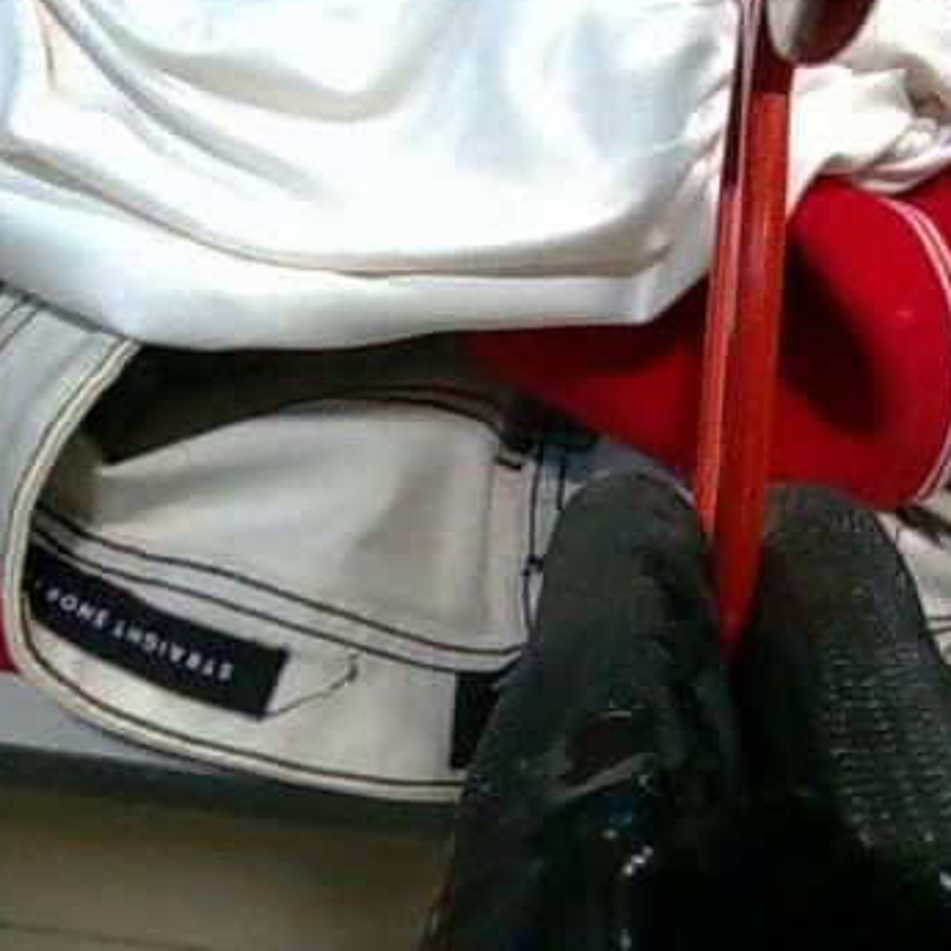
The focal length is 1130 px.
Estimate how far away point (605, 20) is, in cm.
21.3
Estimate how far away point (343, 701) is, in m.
0.221
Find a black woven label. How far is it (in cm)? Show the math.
Pixel: (224, 671)
Edge pixels: (131, 671), (157, 610)
Size in the image = √((157 - 131)² + (671 - 610)²) = 66 px
Real size ≈ 1.2 cm
Distance = focal length × real size / size in the image = 1130 × 1.2 / 66 = 20.5 cm
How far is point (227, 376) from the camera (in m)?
0.222
